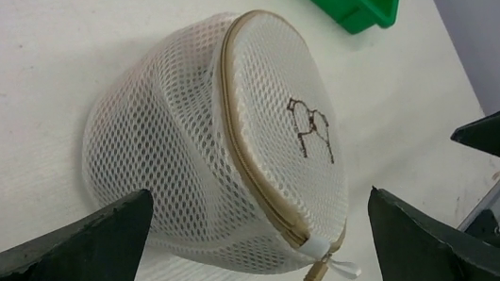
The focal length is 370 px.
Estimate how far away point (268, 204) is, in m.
0.187
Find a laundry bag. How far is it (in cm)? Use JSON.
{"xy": [214, 138], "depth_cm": 18.9}
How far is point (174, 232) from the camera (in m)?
0.221
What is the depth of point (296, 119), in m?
0.224
